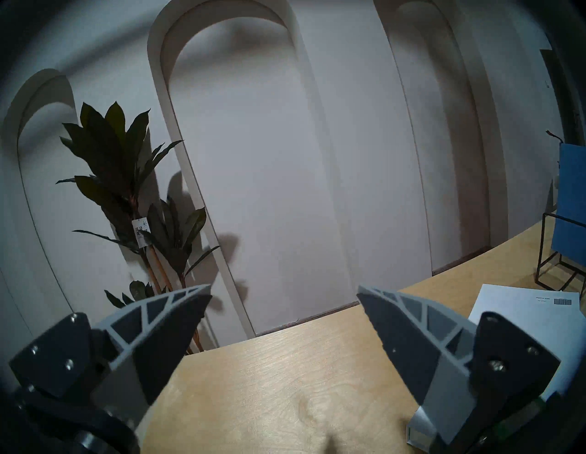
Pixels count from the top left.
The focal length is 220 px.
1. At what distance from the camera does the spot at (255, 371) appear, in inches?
14.2 inches
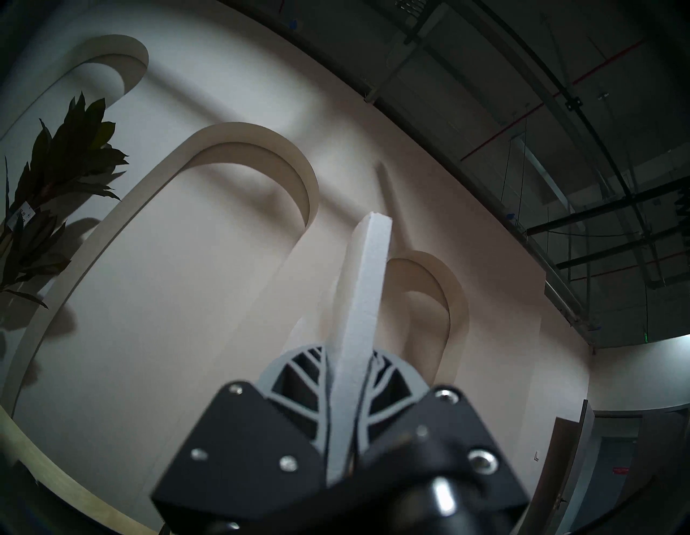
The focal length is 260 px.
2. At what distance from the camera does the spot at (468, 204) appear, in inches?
82.9 inches
